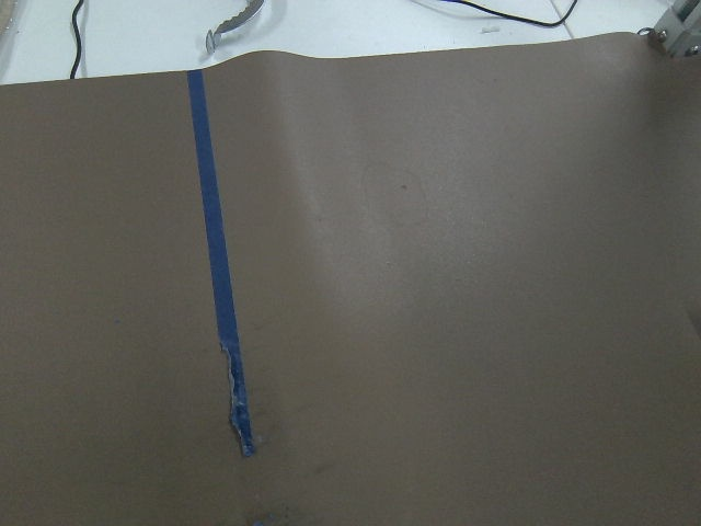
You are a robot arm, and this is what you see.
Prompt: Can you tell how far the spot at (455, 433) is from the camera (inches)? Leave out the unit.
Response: 10.3

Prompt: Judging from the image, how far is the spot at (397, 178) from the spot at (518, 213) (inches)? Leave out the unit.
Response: 3.2

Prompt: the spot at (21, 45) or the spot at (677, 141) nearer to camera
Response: spot at (677, 141)

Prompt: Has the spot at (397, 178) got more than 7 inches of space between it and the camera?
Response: Yep.

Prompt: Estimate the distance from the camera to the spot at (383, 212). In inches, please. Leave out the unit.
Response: 12.5

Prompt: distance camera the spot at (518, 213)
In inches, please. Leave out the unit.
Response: 12.9

